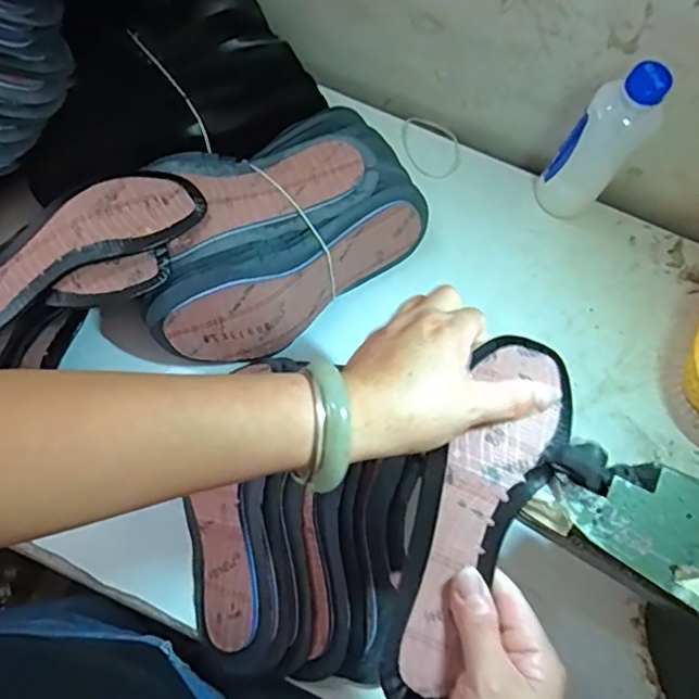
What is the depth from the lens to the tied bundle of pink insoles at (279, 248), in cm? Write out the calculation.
Opposite edges: (167, 246), (417, 246)
True span parallel to the image plane: about 22.3 cm
Apparent span = 417 - 167 = 250 px
Focal length: about 620 px
Depth = focal length * true span / apparent span = 620 * 22.3 / 250 = 55.3 cm
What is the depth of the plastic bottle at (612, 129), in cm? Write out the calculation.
Opposite edges: (665, 66), (542, 208)
True span parallel to the image plane: about 16.4 cm
Apparent span = sqrt((665 - 542)^2 + (208 - 66)^2) = 188 px
Depth = focal length * true span / apparent span = 620 * 16.4 / 188 = 54.1 cm
